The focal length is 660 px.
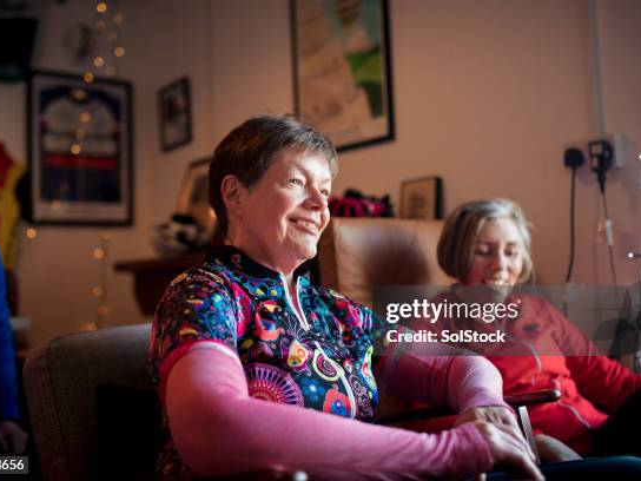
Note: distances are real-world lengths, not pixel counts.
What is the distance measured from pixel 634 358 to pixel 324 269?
0.86m

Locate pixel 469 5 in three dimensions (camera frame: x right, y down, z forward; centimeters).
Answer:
(54, -85, 242)

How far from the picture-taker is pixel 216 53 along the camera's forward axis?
380 cm

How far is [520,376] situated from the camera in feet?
5.43

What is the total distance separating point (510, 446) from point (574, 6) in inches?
64.3

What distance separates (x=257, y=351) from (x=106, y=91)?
3546 mm

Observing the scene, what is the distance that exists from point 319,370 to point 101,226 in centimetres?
337

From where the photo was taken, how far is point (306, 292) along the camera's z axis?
4.22 ft

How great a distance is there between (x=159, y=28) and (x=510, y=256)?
3.20 meters

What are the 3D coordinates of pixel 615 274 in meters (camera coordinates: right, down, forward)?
(0.86, 0.10, 1.95)

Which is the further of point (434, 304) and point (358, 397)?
point (434, 304)

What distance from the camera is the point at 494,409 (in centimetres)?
112

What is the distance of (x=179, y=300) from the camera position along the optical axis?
1012 millimetres

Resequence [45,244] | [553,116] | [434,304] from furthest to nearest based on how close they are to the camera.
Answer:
[45,244]
[553,116]
[434,304]

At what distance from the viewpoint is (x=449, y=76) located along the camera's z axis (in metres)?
2.51

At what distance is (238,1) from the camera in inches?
143

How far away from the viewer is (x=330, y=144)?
1263 millimetres

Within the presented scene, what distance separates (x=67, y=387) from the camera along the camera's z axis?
1245 mm

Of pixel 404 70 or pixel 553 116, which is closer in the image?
pixel 553 116

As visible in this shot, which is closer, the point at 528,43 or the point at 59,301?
the point at 528,43

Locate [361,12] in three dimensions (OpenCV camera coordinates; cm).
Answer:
(17, -97, 284)

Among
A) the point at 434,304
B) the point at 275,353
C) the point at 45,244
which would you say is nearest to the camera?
the point at 275,353

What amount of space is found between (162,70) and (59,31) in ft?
2.12
